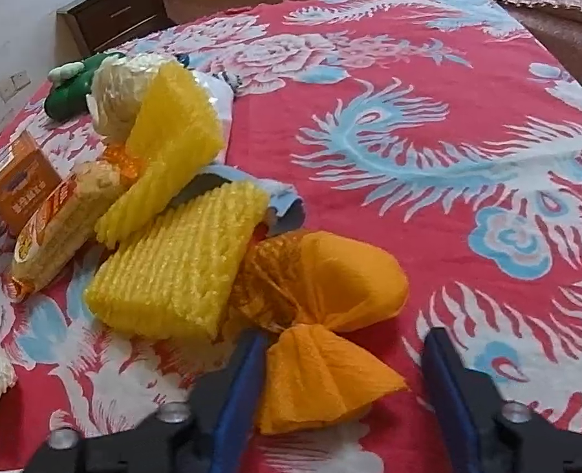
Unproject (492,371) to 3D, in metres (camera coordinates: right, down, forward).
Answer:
(0.064, 0.044, 0.112)

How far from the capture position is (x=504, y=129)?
186 mm

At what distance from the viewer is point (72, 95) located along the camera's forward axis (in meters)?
0.312

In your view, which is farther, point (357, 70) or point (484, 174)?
point (357, 70)

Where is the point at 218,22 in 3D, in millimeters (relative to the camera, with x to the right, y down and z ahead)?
(-88, -238, 396)

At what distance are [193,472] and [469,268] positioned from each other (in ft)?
0.388

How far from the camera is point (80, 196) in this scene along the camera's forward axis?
6.75 inches

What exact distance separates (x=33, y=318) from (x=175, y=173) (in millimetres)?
114

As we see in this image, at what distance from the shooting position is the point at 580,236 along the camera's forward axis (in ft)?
0.437

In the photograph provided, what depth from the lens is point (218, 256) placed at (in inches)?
5.13

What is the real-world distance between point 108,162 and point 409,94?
177 mm

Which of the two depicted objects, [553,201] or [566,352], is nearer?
[566,352]

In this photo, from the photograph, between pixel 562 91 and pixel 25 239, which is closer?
pixel 25 239

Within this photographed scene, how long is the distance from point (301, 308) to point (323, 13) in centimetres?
33.2

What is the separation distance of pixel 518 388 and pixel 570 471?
5.4 cm

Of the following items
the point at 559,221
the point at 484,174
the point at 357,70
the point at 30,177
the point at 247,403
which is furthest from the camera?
the point at 357,70

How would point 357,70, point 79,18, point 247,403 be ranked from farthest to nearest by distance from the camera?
point 79,18 → point 357,70 → point 247,403

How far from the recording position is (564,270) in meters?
0.126

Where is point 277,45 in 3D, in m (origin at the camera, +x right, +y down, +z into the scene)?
(-0.015, -0.162, 0.311)

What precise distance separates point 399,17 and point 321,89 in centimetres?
14.5

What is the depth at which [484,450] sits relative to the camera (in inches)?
2.53

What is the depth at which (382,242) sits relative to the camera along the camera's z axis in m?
0.157

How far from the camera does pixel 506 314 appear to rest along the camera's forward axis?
0.404ft
